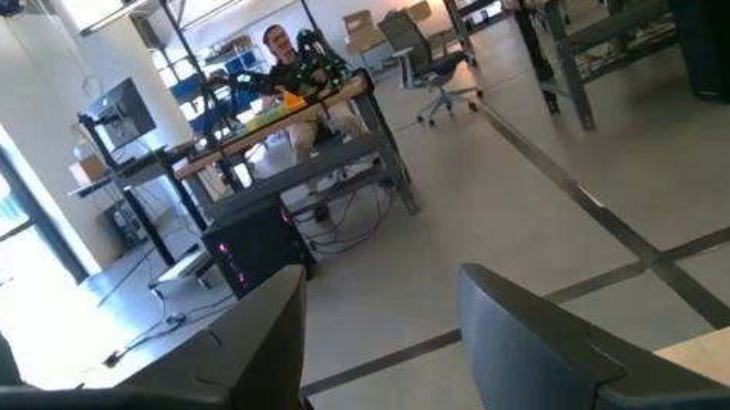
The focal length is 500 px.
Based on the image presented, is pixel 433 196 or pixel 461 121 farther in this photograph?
pixel 461 121

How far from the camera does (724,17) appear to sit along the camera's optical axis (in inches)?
103.93

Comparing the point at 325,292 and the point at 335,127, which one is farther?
the point at 335,127

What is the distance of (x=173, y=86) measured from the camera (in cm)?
443.4

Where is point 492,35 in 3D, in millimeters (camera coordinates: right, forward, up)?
(1314, 5202, 1758)

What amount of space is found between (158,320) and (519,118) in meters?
3.070

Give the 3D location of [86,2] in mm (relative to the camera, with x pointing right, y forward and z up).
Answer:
(-2490, 4265, 1813)

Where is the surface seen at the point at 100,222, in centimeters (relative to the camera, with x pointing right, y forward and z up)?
(-256.9, 467.2, -17.1)

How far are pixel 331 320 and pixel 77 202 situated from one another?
3.324 m

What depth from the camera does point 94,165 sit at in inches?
157.18

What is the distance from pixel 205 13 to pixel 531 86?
10.148 feet

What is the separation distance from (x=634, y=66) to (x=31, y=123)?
5.086 metres

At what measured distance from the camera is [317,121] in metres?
3.519

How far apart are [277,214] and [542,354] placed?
3.027 meters

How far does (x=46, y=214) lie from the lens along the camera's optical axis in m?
4.410

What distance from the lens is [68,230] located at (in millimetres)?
4396

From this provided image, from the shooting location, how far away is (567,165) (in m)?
2.849

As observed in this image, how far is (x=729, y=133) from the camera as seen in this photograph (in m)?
2.430

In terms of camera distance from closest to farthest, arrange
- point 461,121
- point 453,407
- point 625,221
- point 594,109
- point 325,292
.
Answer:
1. point 453,407
2. point 625,221
3. point 325,292
4. point 594,109
5. point 461,121

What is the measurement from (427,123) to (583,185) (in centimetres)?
264.9

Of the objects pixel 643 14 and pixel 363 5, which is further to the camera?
pixel 363 5

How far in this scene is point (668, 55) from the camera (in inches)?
150.08

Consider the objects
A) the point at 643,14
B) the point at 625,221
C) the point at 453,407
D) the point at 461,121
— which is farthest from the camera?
the point at 461,121
